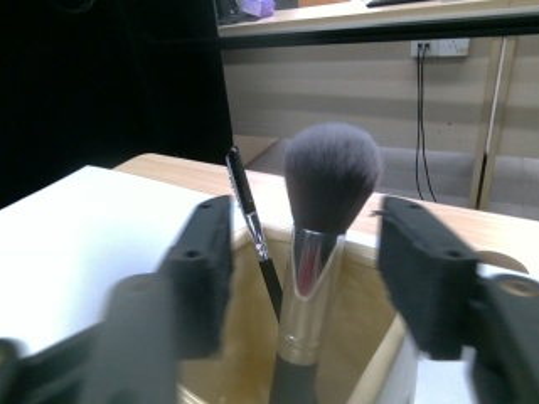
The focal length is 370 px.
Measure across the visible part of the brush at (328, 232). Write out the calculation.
True size ~ 8.5 cm
Edges: (321, 352), (335, 123)
Size in pixels = sqrt((335 - 321)**2 + (352 - 123)**2) = 229 px
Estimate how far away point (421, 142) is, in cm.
133.4
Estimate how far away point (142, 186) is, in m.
0.466
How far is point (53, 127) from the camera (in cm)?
106.5
